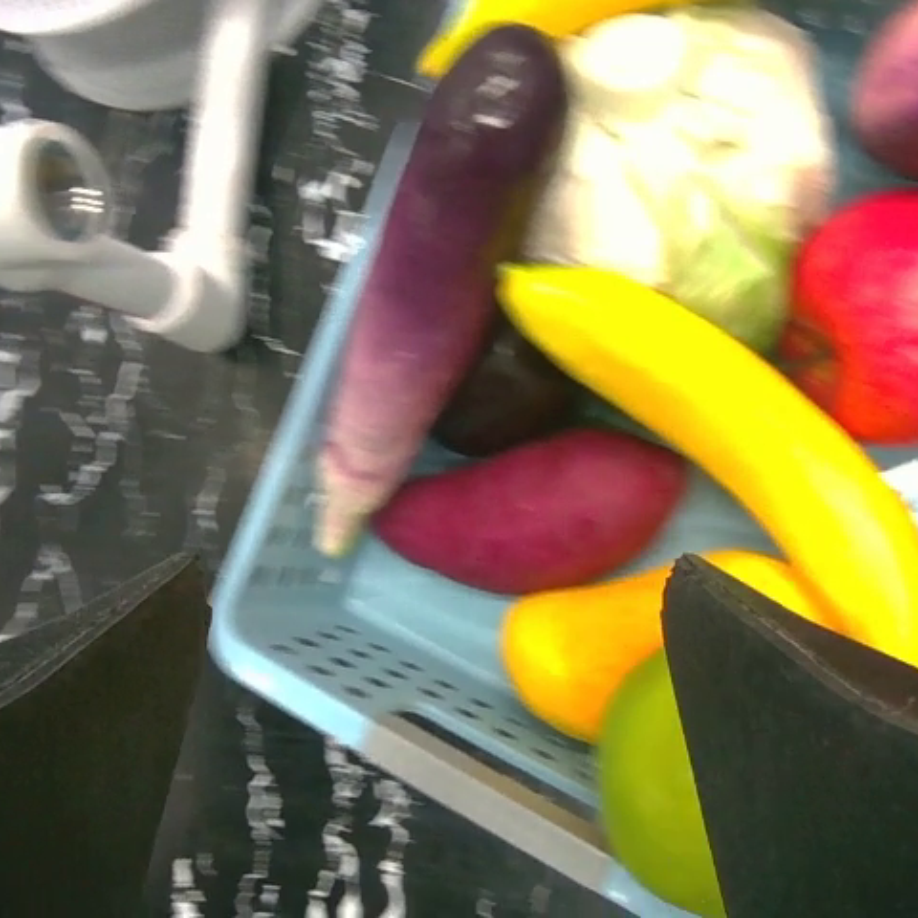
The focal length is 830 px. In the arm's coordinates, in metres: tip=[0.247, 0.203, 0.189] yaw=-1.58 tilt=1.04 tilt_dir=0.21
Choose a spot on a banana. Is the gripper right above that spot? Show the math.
Banana: pixel (624, 339)
Where the gripper would land: (570, 572)
Gap right in the picture ≈ 0.025 m
Gap up in the picture ≈ 0.064 m
Picture right, in the arm's axes = (cos(yaw), sin(yaw)) = (cos(-1.58), sin(-1.58)) = (-0.009, -1.000)
Picture up, in the arm's axes = (-sin(yaw), cos(yaw)) = (1.000, -0.009)
Move = gap right · picture right + gap up · picture up = 0.025 · (-0.009, -1.000) + 0.064 · (1.000, -0.009) = (0.064, -0.026) m
Goal = tip + move = (0.247, 0.203) + (0.064, -0.026) = (0.311, 0.177) m
Length of the move = √(0.064² + (-0.026)²) = 0.069 m
Lined up (within 0.02 m)? 0.069 ≥ 0.02, so no
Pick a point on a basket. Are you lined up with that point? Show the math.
Basket: pixel (360, 639)
Where the gripper would land: (570, 572)
Gap right in the picture ≈ -0.084 m
Gap up in the picture ≈ -0.026 m
Picture right, in the arm's axes = (cos(yaw), sin(yaw)) = (cos(-1.58), sin(-1.58)) = (-0.009, -1.000)
Picture up, in the arm's axes = (-sin(yaw), cos(yaw)) = (1.000, -0.009)
Move = gap right · picture right + gap up · picture up = -0.084 · (-0.009, -1.000) + (-0.026) · (1.000, -0.009) = (-0.025, 0.084) m
Goal = tip + move = (0.247, 0.203) + (-0.025, 0.084) = (0.222, 0.287) m
Length of the move = √((-0.025)² + 0.084²) = 0.088 m
Lined up (within 0.02 m)? 0.088 ≥ 0.02, so no
